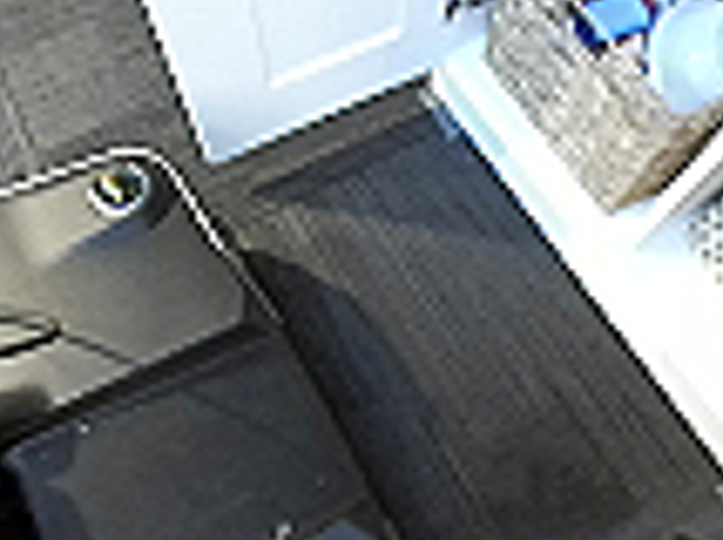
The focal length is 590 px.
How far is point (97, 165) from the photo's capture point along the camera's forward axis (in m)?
0.60

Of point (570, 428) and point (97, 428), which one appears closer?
point (97, 428)

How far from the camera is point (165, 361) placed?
0.54m

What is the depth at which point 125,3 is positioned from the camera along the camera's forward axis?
104.9cm

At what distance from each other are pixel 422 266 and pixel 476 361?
15.8 centimetres

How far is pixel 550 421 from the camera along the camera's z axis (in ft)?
2.57

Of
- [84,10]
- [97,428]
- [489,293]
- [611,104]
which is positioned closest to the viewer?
[97,428]

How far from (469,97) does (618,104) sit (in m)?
0.27

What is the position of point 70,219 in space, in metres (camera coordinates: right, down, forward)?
(-0.280, -0.049, 0.581)

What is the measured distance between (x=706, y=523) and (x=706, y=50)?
0.61m

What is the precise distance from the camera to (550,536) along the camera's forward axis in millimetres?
728

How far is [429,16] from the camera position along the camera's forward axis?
810 mm

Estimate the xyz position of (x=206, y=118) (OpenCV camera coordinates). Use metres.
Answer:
(-0.197, -0.194, 0.761)

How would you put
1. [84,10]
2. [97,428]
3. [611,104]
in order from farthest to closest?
[84,10] → [611,104] → [97,428]

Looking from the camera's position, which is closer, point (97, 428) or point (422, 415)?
point (97, 428)

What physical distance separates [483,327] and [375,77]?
0.39 metres

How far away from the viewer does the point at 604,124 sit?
71.6 cm

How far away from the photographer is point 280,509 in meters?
0.53

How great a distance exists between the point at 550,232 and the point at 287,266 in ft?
1.30

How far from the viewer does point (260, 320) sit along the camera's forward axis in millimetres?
593

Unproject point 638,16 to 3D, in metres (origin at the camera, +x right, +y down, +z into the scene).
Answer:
(0.397, -0.363, 0.832)

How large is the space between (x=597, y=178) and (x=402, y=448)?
44.2 cm
